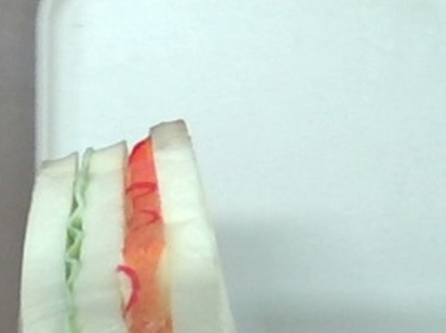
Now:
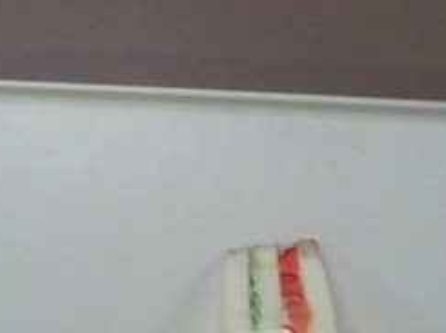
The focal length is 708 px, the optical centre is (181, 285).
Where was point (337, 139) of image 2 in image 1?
out of view
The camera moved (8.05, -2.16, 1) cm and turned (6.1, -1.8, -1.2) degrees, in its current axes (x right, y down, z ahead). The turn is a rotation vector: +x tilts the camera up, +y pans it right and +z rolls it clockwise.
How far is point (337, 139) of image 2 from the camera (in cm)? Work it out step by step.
Match in image 1: out of view, so can't triangulate
Depth by eye ≈ 35.9 cm
